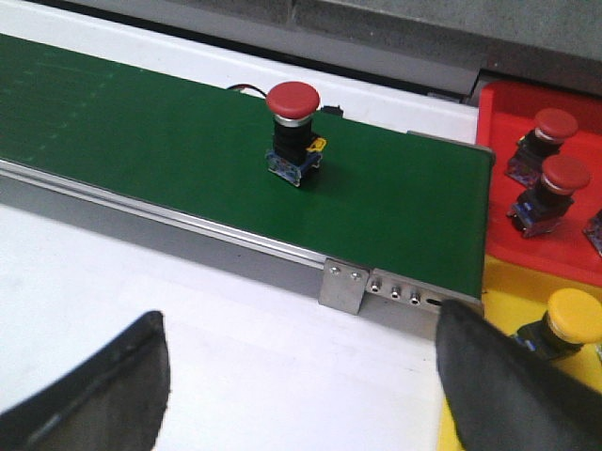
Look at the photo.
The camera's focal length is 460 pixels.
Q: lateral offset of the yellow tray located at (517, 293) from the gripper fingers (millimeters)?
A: Just about 180 mm to the right.
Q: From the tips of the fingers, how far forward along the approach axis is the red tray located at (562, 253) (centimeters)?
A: Approx. 29 cm.
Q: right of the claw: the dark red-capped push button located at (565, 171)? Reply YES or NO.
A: YES
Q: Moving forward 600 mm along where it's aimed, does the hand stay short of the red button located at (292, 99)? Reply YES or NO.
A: NO
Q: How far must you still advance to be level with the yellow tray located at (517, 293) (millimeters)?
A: It's 249 mm.
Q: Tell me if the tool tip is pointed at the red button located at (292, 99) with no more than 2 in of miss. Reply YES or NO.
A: YES
